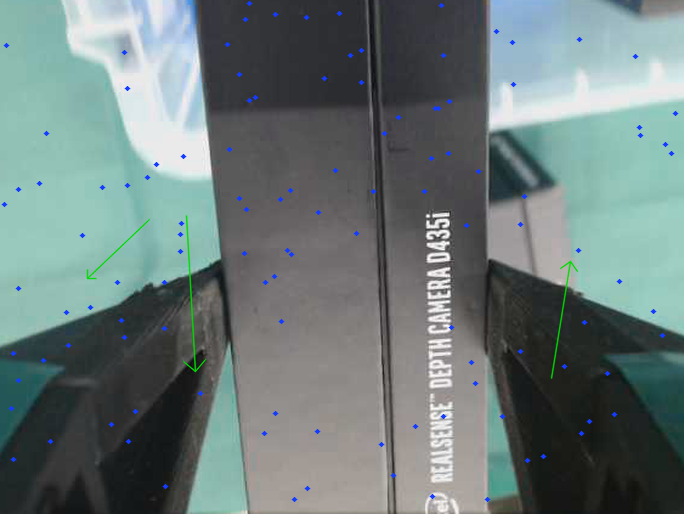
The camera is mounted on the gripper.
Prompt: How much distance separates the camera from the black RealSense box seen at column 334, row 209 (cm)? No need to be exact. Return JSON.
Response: {"value_cm": 15}

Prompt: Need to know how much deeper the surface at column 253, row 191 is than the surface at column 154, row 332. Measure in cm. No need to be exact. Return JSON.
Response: {"value_cm": 3}

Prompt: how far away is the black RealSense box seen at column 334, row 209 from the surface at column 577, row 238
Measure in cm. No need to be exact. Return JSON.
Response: {"value_cm": 40}

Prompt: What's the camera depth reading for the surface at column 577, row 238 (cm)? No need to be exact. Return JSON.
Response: {"value_cm": 51}

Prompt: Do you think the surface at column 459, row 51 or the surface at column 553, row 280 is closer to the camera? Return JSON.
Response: {"value": "surface at column 459, row 51"}

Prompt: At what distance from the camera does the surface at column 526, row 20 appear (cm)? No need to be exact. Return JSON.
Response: {"value_cm": 38}

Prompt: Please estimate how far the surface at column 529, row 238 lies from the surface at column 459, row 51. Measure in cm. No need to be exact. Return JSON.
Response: {"value_cm": 29}

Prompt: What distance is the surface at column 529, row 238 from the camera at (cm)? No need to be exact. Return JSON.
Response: {"value_cm": 41}

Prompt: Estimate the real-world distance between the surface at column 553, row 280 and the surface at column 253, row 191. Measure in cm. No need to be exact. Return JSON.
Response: {"value_cm": 31}

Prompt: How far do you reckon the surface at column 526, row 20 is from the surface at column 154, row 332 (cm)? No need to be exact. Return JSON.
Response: {"value_cm": 32}

